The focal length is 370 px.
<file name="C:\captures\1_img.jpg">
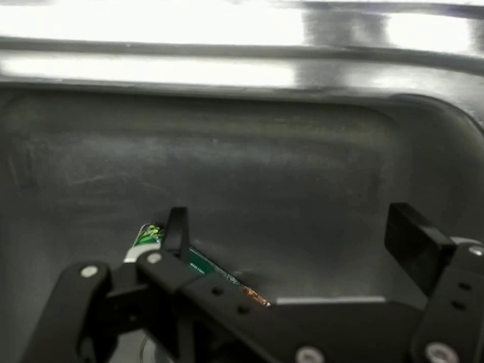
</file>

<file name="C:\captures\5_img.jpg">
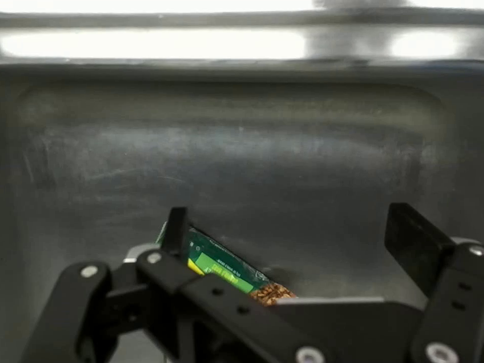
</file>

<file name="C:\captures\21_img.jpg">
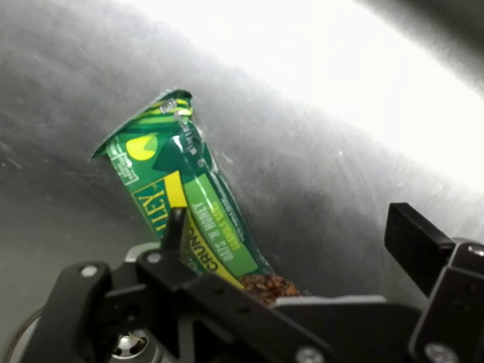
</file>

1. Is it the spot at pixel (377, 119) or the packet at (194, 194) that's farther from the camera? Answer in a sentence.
As for the spot at pixel (377, 119) and the packet at (194, 194), the farther away is the spot at pixel (377, 119).
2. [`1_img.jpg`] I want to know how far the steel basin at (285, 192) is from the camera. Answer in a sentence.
The z-distance from the camera to the steel basin at (285, 192) is 32.5 centimetres.
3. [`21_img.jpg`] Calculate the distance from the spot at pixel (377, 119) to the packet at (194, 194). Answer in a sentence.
distance from the spot at pixel (377, 119) to the packet at (194, 194) is roughly 10.2 centimetres
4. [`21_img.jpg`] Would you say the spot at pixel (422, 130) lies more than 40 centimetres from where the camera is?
No
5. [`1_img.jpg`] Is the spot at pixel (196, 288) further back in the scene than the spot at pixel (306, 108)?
No
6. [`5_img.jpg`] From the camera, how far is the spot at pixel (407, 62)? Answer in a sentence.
From the lens, the spot at pixel (407, 62) is about 16.9 centimetres away.
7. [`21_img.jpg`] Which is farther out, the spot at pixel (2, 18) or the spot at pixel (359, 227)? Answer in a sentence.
Of the spot at pixel (2, 18) and the spot at pixel (359, 227), the more remote from the camera is the spot at pixel (359, 227).
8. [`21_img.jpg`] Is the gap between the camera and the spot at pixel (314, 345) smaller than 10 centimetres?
Yes
